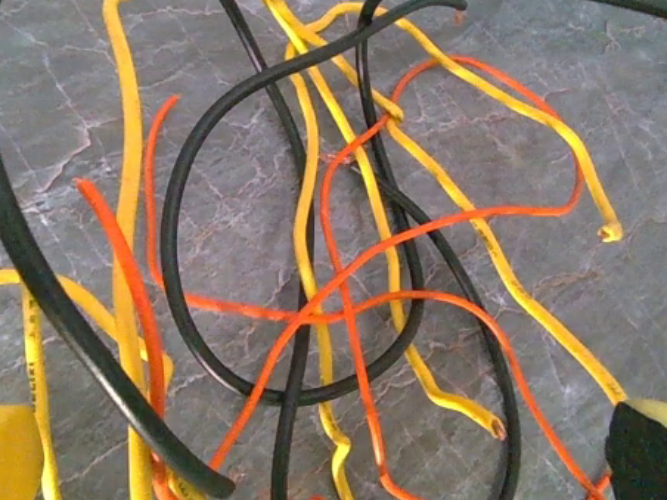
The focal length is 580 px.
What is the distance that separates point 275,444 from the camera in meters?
0.13

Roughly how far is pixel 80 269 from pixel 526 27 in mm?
163

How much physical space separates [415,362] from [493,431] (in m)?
0.03

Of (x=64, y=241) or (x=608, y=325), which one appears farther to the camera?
(x=608, y=325)

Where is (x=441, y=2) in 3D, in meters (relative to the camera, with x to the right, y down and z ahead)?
(0.032, -0.073, 0.167)

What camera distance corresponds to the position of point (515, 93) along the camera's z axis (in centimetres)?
18.8

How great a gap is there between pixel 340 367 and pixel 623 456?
2.66 inches

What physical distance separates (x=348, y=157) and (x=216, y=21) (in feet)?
0.17

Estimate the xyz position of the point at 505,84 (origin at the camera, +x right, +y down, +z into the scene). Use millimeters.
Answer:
(56, -54, 187)

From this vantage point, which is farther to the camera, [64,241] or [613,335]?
[613,335]

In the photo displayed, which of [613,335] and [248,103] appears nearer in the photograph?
[248,103]

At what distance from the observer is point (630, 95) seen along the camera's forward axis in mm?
208

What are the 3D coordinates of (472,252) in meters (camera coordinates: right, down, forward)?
(0.040, 0.001, 0.167)

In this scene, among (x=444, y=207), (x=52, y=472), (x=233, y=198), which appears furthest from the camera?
(x=444, y=207)

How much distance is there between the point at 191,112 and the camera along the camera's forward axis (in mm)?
147

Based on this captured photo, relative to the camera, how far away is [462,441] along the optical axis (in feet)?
0.49

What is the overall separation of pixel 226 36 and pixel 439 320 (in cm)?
9.7

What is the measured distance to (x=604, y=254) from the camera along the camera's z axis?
0.603 ft

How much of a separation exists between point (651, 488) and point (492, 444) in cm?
7.0

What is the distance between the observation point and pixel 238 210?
0.14 metres

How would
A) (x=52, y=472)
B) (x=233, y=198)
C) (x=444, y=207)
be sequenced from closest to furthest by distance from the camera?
1. (x=52, y=472)
2. (x=233, y=198)
3. (x=444, y=207)

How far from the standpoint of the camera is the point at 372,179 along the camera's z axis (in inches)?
6.14

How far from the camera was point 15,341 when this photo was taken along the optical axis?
120 mm
